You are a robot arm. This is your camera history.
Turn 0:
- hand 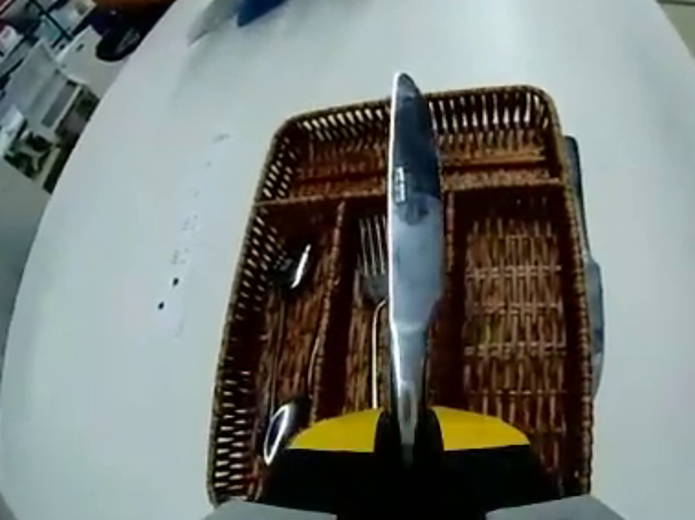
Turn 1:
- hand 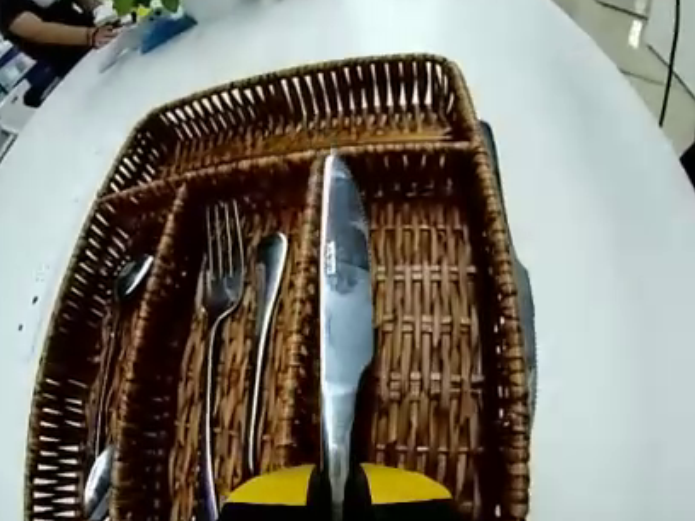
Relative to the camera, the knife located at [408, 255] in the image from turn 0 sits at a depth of 12.2 centimetres.
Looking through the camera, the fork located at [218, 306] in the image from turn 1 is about 19.4 centimetres away.
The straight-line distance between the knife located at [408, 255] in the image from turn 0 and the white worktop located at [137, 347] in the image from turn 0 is 39.3 centimetres.
